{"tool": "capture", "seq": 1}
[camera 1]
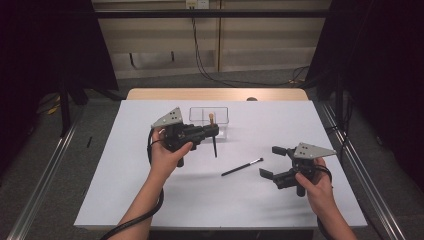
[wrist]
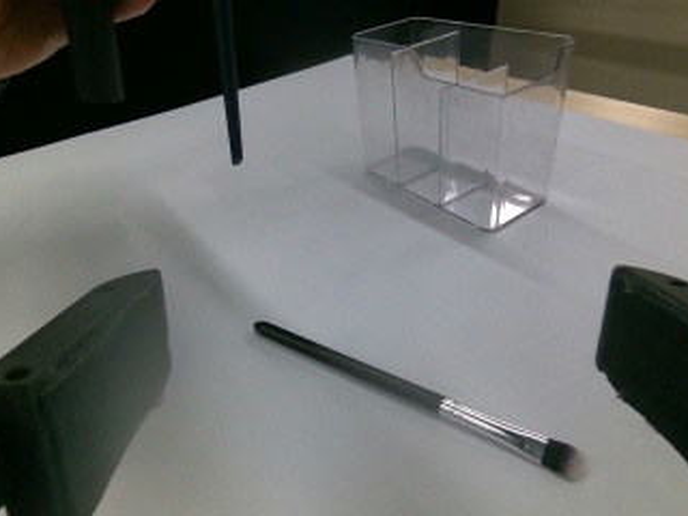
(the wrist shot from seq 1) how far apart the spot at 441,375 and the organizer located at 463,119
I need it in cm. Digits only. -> 14.1
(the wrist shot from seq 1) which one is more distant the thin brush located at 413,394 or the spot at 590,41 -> spot at 590,41
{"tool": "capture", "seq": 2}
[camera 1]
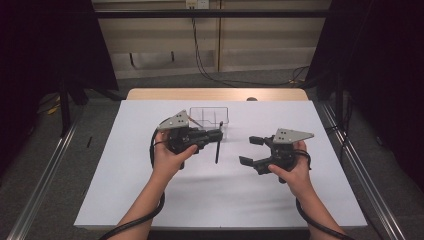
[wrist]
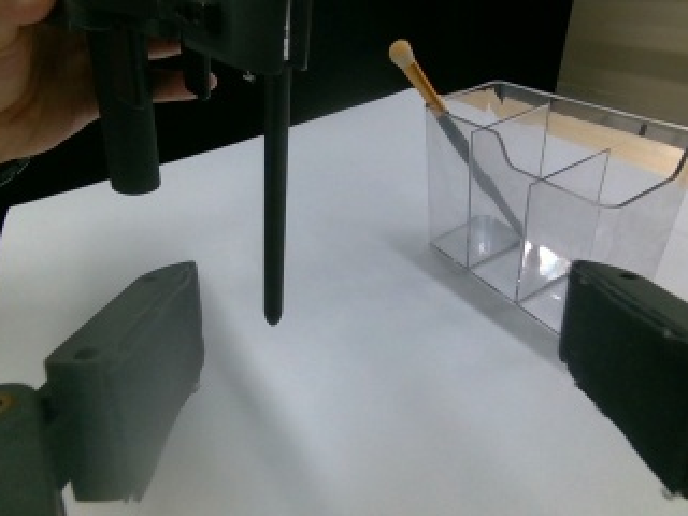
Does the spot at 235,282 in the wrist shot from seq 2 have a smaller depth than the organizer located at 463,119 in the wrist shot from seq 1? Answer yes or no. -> No.
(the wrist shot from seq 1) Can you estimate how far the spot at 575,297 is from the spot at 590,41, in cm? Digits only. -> 138.1
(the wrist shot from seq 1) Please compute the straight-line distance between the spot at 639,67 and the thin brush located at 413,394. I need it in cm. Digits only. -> 142.3
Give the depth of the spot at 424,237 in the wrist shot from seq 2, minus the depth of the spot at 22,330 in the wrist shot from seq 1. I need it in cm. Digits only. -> 7.5
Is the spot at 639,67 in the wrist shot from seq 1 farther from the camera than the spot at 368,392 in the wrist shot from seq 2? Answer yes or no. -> Yes.
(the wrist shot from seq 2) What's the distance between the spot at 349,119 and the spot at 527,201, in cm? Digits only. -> 35.3
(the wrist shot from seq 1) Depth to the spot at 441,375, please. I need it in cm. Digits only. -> 20.5
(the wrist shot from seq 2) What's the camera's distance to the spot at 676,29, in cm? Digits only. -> 117.6
